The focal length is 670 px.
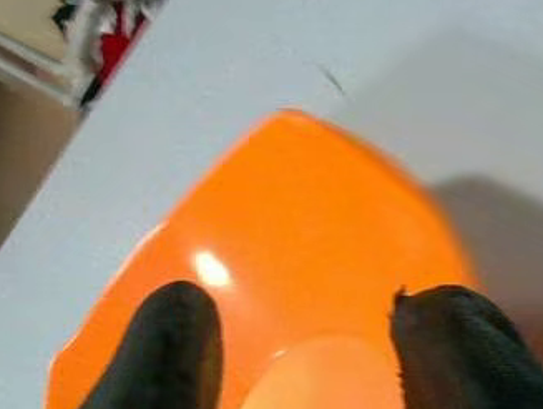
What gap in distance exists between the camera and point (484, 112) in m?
0.25

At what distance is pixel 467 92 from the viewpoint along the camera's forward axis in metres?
0.26

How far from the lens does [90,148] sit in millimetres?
554

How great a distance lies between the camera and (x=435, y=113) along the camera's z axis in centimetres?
26.6

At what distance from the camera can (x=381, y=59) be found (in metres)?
0.31

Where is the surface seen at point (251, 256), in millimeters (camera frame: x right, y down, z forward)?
(-7, 19, 243)

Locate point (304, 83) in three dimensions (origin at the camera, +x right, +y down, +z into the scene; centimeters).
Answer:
(1.6, -6.1, 34.8)

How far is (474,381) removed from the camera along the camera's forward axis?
7.3cm

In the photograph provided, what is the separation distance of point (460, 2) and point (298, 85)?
0.321ft

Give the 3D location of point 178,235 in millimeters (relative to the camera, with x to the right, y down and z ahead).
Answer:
(-35, 12, 250)

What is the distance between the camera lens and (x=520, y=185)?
22.3 centimetres

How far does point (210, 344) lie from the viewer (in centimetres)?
8.7

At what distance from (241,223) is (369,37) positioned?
0.423ft

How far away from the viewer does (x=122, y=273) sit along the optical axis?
0.26m
